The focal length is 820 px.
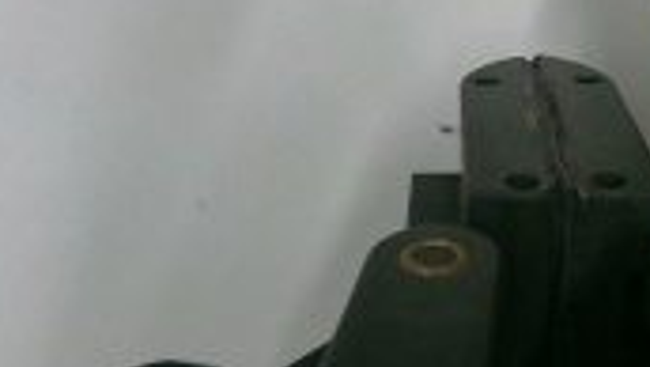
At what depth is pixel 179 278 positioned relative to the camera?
13.0cm

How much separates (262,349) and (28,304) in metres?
0.04

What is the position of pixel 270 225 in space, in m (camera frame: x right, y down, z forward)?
(-0.008, 0.006, 0.128)

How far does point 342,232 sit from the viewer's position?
126 millimetres

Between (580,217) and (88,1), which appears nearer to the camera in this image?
(580,217)

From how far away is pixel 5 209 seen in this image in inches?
5.35

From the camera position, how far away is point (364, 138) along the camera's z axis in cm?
12.6

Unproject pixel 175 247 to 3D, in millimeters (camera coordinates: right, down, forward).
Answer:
(-22, 10, 130)

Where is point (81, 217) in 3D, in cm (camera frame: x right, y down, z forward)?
(-3.6, 0.5, 13.4)

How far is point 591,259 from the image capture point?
82 millimetres

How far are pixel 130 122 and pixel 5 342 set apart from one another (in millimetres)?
38

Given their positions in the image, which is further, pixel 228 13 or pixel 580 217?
pixel 228 13

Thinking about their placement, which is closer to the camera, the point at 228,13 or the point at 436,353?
the point at 436,353

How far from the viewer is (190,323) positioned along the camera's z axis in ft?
0.42

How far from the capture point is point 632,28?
4.67 inches

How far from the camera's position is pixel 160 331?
0.425 ft

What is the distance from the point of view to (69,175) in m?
0.14

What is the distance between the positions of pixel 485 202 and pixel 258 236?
5.2 cm

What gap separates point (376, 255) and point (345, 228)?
0.05 meters

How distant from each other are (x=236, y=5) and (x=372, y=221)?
0.04 metres
